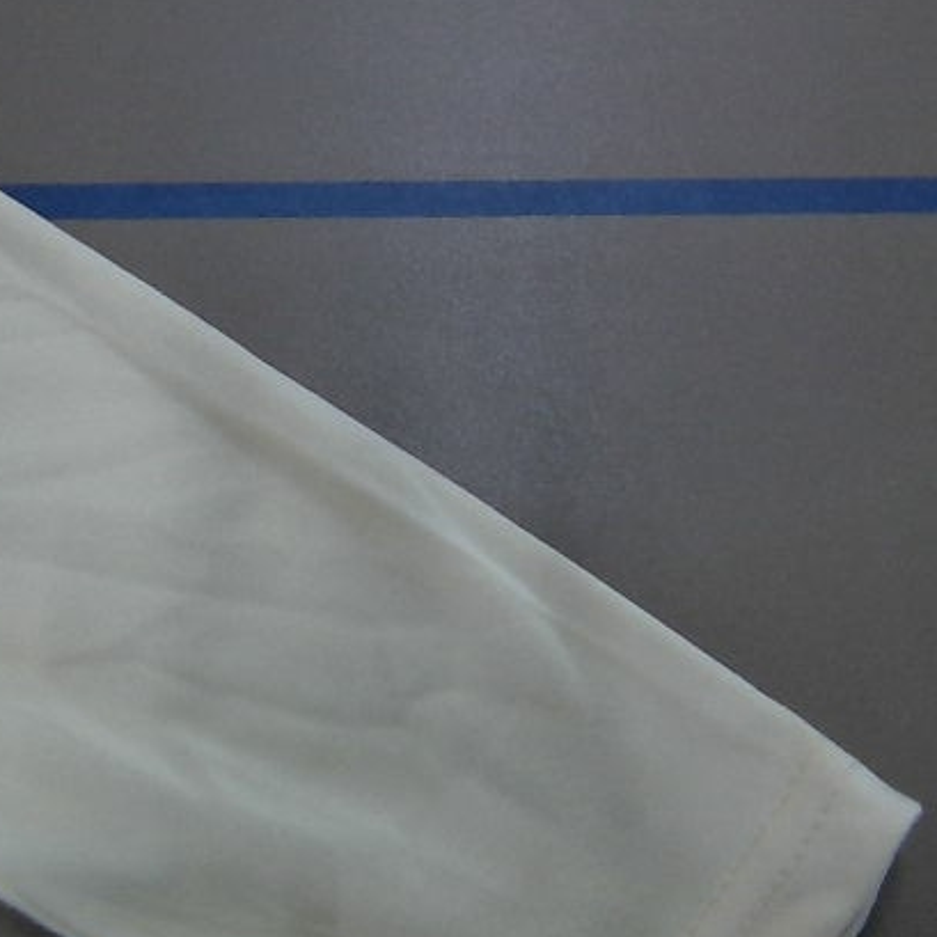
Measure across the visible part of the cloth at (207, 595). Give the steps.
Real size: about 11.1 cm
Edges: (12, 902), (329, 406)
Apparent size = sqrt((329 - 12)^2 + (902 - 406)^2) = 589 px
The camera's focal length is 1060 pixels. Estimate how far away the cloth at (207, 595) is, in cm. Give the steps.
Depth = focal length * real size / apparent size = 1060 * 11.1 / 589 = 20.0 cm
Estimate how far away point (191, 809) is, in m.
0.20
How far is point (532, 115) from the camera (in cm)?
26.0
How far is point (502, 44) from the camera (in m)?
0.27
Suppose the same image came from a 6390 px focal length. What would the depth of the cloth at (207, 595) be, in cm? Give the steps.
Depth = focal length * real size / apparent size = 6390 * 11.1 / 589 = 120.4 cm
